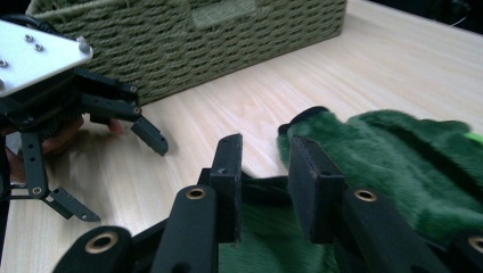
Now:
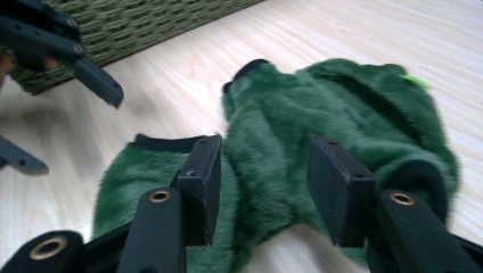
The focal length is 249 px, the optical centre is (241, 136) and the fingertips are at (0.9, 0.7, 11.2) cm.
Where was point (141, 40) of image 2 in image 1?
[196, 77]
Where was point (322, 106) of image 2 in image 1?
[386, 161]
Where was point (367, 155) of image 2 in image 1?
[441, 222]
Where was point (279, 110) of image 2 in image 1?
[343, 164]
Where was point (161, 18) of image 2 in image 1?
[216, 59]
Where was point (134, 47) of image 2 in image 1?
[189, 83]
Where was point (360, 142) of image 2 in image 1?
[432, 207]
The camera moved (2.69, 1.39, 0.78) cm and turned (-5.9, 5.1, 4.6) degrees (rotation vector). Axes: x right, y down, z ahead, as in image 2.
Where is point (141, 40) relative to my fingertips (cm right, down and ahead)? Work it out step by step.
Same point in image 1: (196, 77)
Lens distortion: small
With the camera's turn undone = (196, 77) rotated by (5.9, -5.1, -4.6) degrees = (165, 53)
Disparity in x = 165 − 141 = 24 px
Pixels from centre = 165 − 241 = -76 px
Depth = (focal length × move right − pixels from centre × move ahead) ÷ disparity = (249 × 2.69 − (-76) × 0.78) ÷ 24 = (669.81 − (-59.28)) ÷ 24 = 729.09 ÷ 24 = 30.4 cm
Right of the camera ≈ -12.2 cm
Down from the camera ≈ -11.9 cm
From the fingertips = (right, down, depth) − fingertips = (-12.2, -11.9, 30.4) − (0.9, 0.7, 11.2) = (-13.1, -12.6, 19.2) cm
Between the fingers? no
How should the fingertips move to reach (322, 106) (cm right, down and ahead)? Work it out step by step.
Same point in image 1: (386, 161)
Lens distortion: small
With the camera's turn undone = (386, 161) rotated by (5.9, -5.1, -4.6) degrees = (358, 124)
Disparity in x = 358 − 322 = 36 px
Pixels from centre = 358 − 241 = 117 px
Depth = (focal length × move right − pixels from centre × move ahead) ÷ disparity = (249 × 2.69 − 117 × 0.78) ÷ 36 = (669.81 − 91.26) ÷ 36 = 578.55 ÷ 36 = 16.1 cm
Right of the camera = (x − centre x) × depth ÷ focal length = (322 − 241) × 16.1 ÷ 249 = 5.2 cm
Down from the camera = (y − centre y) × depth ÷ focal length = (106 − 136) × 16.1 ÷ 249 = -1.9 cm
From the fingertips = (right, down, depth) − fingertips = (5.2, -1.9, 16.1) − (0.9, 0.7, 11.2) = (4.3, -2.6, 4.9) cm
Between the fingers? no
